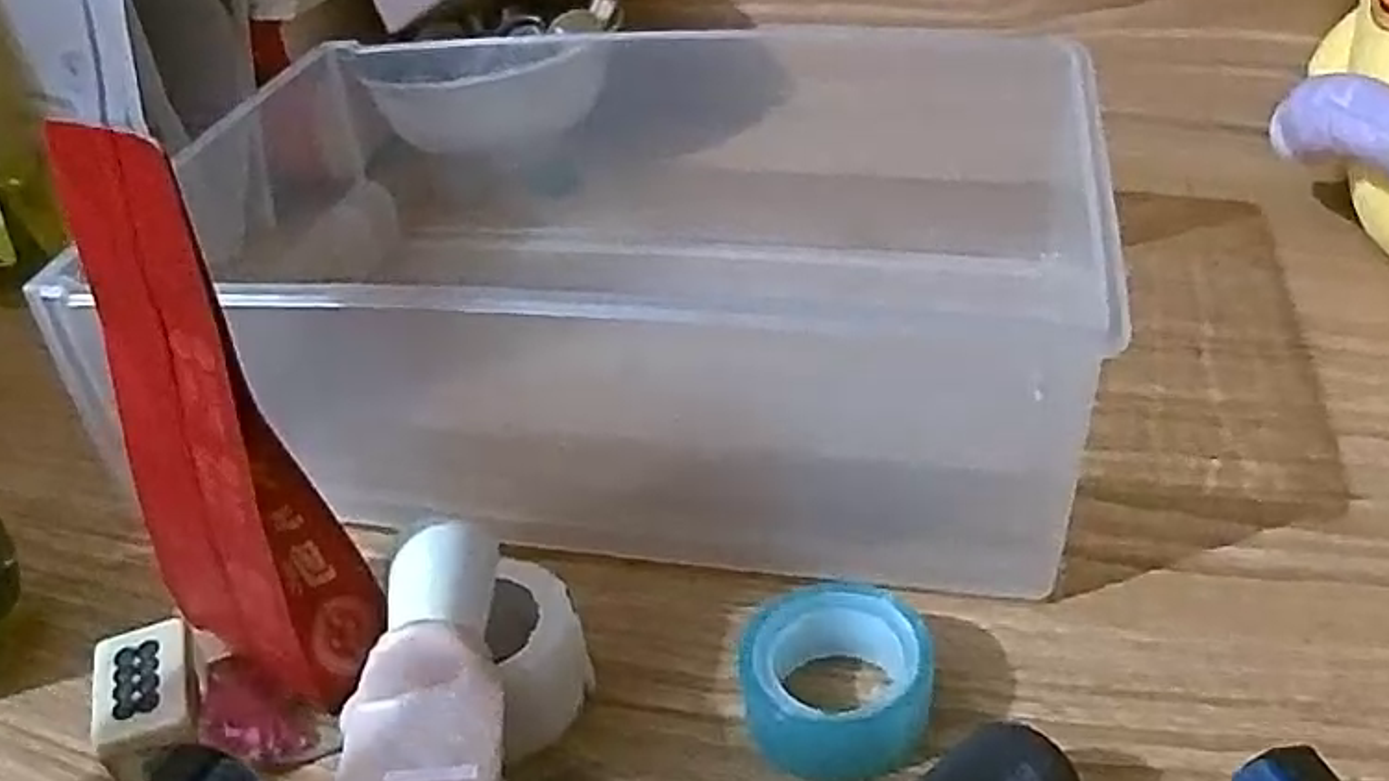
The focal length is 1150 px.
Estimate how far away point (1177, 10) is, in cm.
40.9
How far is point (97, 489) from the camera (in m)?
0.309
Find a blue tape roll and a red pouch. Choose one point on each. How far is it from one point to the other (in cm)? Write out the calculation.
Blue tape roll: pixel (825, 619), depth ≈ 23.4 cm
Red pouch: pixel (259, 569), depth ≈ 20.6 cm
Offset across the image ≈ 11.1 cm
Depth offset = 23.4 - 20.6 = 2.8 cm
Straight-line distance = √(offset across the image² + depth offset²) = √(11.1² + 2.8²) = 11.4 cm
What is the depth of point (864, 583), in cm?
25.7
